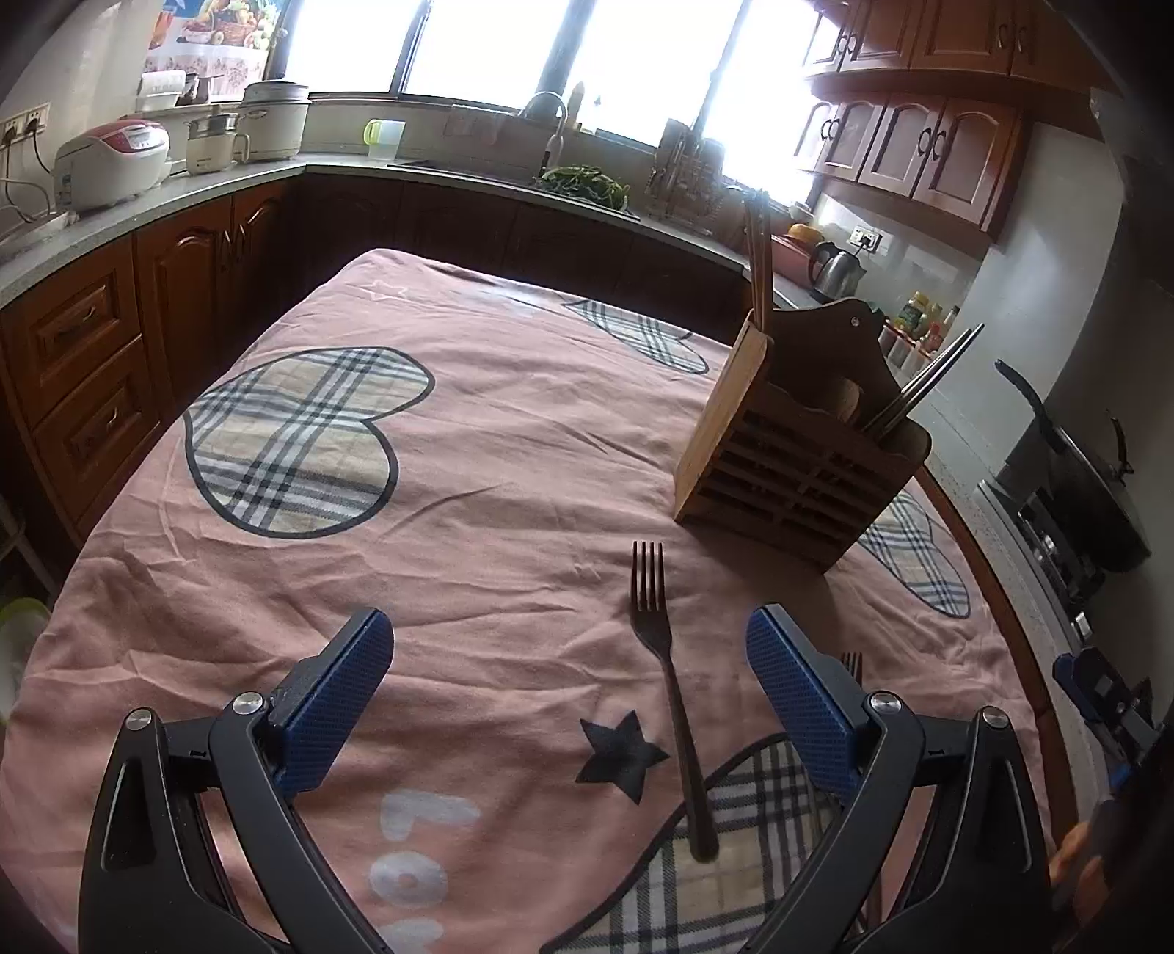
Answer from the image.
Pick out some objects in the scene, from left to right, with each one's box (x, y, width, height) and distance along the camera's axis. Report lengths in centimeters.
- pink tablecloth: [0, 251, 1047, 703]; 28.7 cm
- green leafy vegetable: [537, 166, 91, 45]; 128.2 cm
- metal fork: [630, 542, 89, 320]; 23.5 cm
- wooden utensil holder: [674, 321, 256, 251]; 26.9 cm
- chopstick: [745, 190, 28, 142]; 23.8 cm
- electric kettle: [808, 242, 58, 62]; 124.0 cm
- chopstick: [865, 323, 120, 119]; 27.4 cm
- condiment bottle: [894, 291, 35, 45]; 104.8 cm

